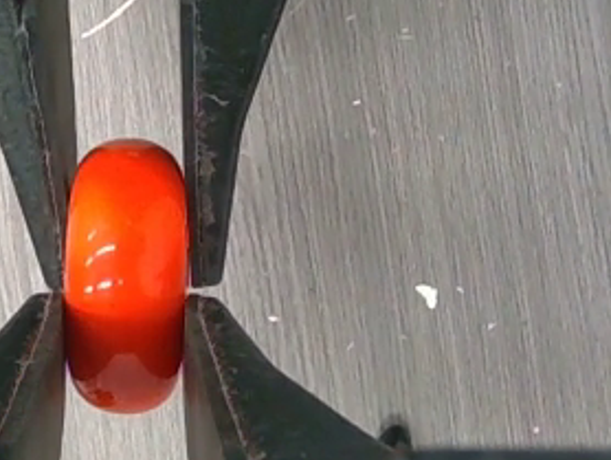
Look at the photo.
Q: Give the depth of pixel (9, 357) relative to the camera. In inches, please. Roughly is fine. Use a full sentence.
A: The distance between the lens and pixel (9, 357) is 4 inches.
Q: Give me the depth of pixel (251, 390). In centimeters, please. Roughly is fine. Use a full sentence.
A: Pixel (251, 390) is at a depth of 10 centimeters.
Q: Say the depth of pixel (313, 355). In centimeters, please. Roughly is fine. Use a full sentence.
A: The distance between the lens and pixel (313, 355) is 36 centimeters.
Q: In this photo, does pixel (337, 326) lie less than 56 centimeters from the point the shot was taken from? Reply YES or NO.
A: YES.
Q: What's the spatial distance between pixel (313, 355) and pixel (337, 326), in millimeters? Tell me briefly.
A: Straight-line distance, pixel (313, 355) to pixel (337, 326): 15 millimeters.
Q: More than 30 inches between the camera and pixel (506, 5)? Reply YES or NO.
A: NO.
